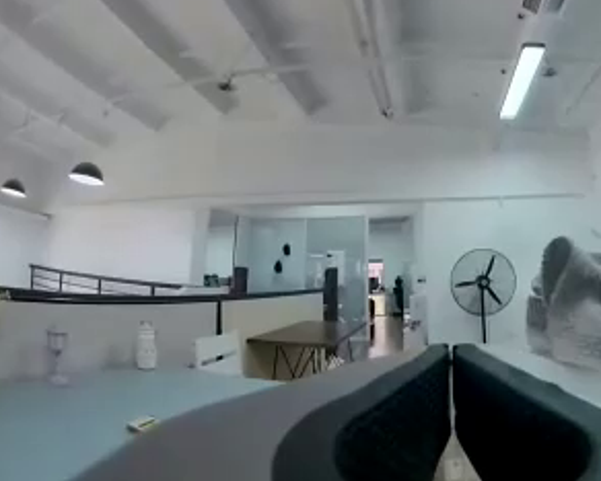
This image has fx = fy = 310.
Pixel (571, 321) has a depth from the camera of 0.10 m.
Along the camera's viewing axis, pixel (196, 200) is 5.18 m out.
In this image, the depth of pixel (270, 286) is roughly 5.94 m.
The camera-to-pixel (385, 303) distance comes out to 5.48 m.
